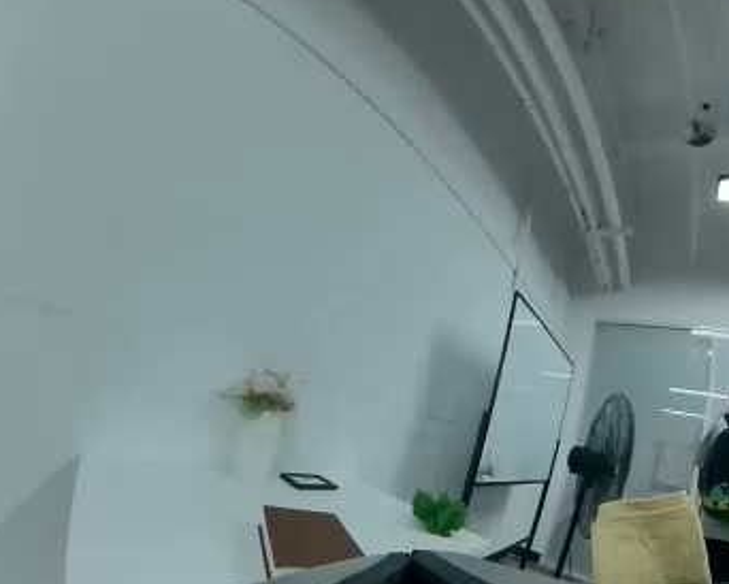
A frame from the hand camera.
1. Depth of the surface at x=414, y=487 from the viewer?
133.5cm.
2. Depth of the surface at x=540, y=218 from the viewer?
255.2cm.
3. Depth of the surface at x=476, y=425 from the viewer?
171.9cm.
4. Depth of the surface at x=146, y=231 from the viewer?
78.4cm.
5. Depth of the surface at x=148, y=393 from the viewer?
73.2cm.
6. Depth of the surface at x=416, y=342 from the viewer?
141.5cm.
